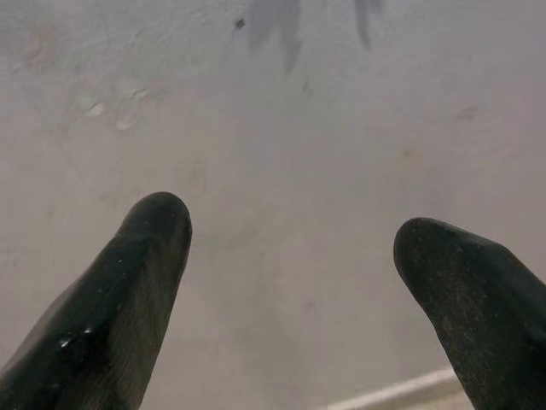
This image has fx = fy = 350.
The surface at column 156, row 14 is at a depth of 0.274 m.
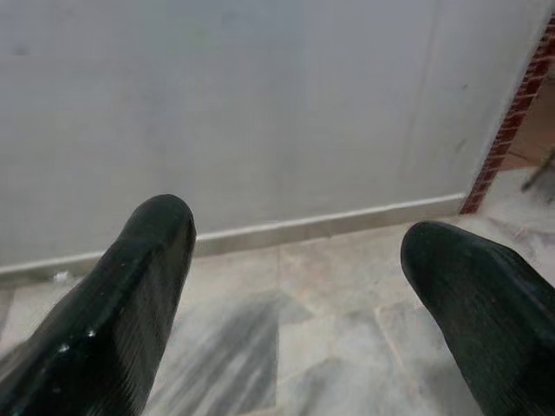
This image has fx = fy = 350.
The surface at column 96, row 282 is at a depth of 0.062 m.
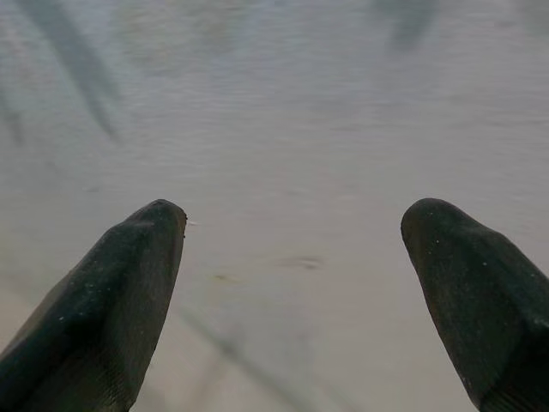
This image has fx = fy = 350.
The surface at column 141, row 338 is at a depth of 0.071 m.
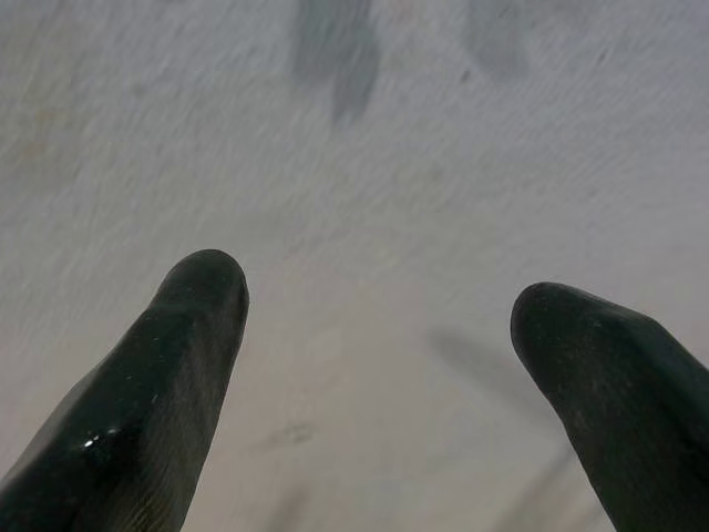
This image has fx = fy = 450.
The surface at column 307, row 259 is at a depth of 0.147 m.
